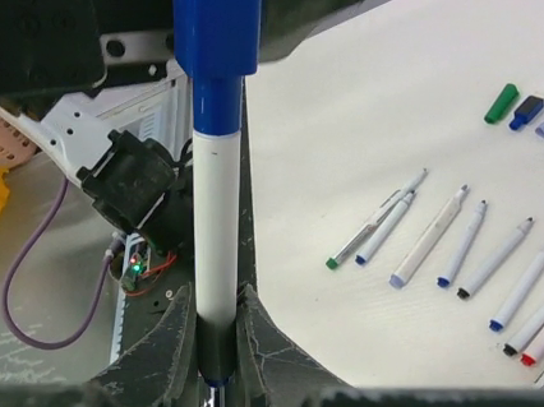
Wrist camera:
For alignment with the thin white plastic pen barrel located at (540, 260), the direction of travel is right.
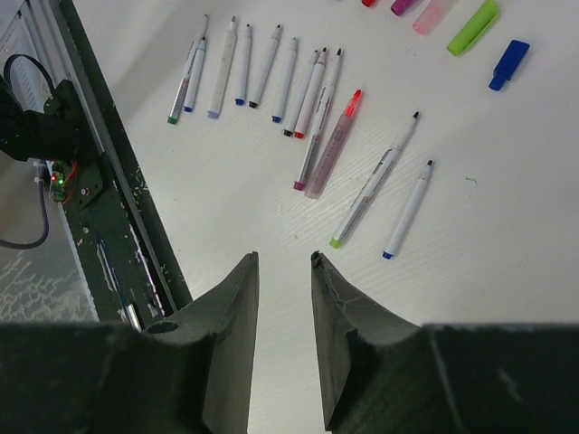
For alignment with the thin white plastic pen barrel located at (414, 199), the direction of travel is right.
